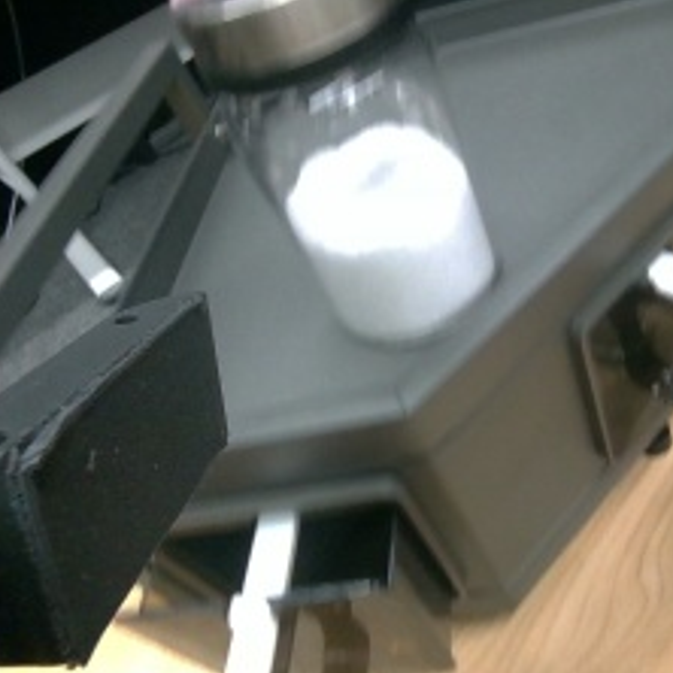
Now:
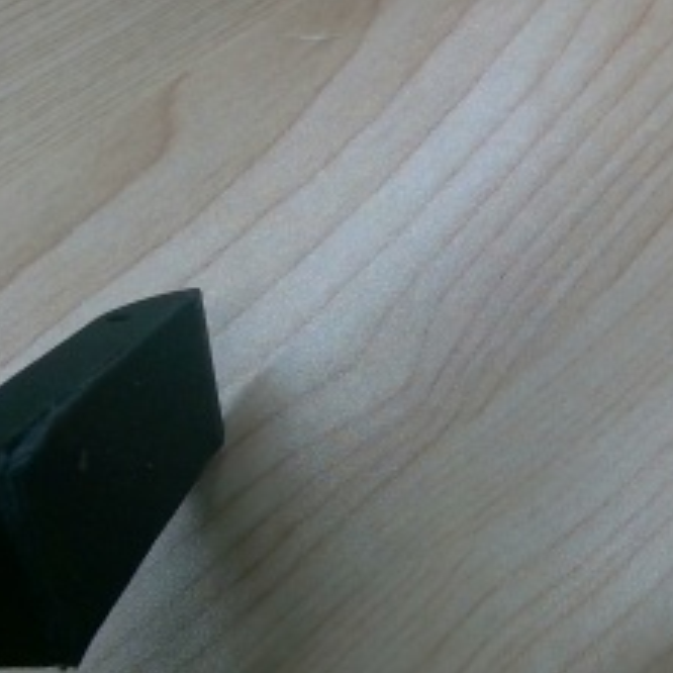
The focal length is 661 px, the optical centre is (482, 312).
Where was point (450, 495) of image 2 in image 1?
out of view
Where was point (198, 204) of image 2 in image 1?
out of view
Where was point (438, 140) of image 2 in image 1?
out of view
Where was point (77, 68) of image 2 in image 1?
out of view
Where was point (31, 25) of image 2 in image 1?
out of view
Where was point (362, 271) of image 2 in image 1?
out of view
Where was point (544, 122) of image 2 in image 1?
out of view
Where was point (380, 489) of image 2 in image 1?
out of view
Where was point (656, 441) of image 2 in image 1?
out of view
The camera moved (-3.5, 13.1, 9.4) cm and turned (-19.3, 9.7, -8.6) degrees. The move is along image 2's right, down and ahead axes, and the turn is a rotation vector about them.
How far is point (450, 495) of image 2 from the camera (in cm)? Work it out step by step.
In image 1: out of view, so can't triangulate
Depth ≈ 9.6 cm
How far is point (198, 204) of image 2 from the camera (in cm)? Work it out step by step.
In image 1: out of view, so can't triangulate
Depth ≈ 11.7 cm
